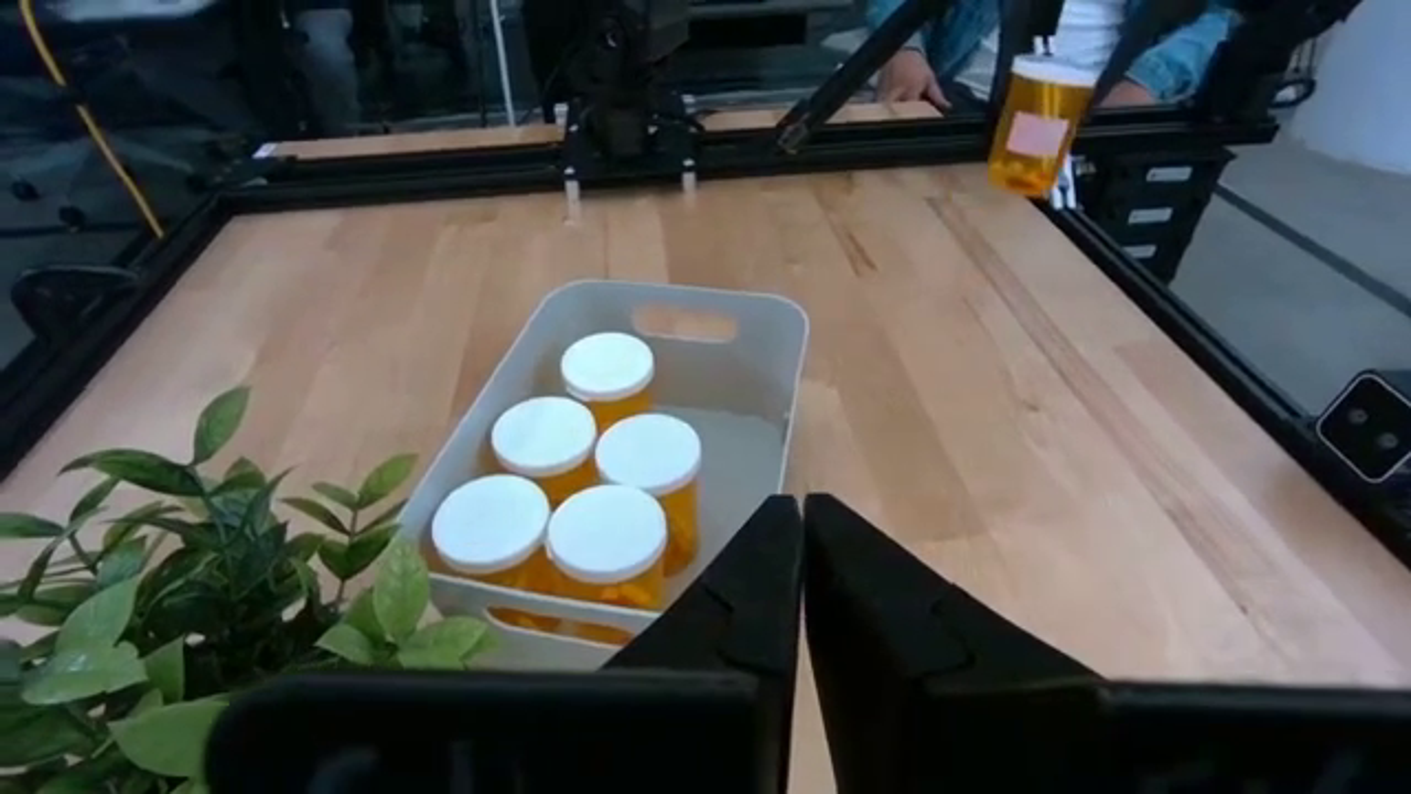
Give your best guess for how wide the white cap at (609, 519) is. 4.2cm
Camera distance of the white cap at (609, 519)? 25.6cm
